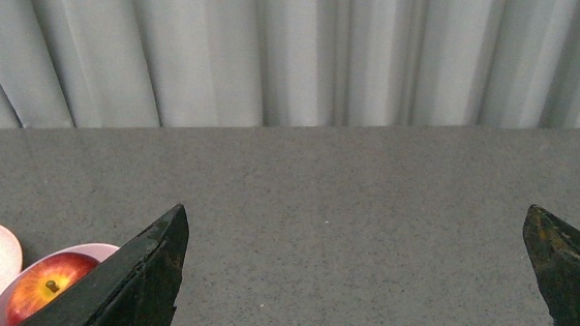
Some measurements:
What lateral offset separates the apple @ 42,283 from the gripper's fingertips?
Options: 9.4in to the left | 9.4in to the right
9.4in to the left
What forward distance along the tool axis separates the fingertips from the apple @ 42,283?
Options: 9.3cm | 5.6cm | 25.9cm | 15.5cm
15.5cm
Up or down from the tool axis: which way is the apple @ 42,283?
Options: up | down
down
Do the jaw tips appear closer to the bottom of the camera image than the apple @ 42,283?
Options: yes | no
no
